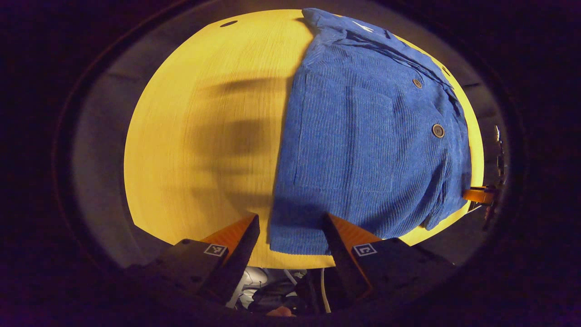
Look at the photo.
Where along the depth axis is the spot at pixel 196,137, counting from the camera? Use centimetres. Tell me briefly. Roughly 15.3 cm from the viewpoint.
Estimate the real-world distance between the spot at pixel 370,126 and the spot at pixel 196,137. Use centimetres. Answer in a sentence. I'd say 21.2 cm.
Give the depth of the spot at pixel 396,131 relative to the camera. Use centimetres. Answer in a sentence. The camera is 14.1 cm from the spot at pixel 396,131.
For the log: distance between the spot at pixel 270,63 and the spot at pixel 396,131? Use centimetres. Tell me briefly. ~19.3 cm
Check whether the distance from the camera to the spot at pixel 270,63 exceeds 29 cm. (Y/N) N.
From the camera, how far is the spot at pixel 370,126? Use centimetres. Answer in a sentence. The spot at pixel 370,126 sits about 14.2 cm away.
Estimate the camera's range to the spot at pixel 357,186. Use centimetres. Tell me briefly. Roughly 14.2 cm from the viewpoint.
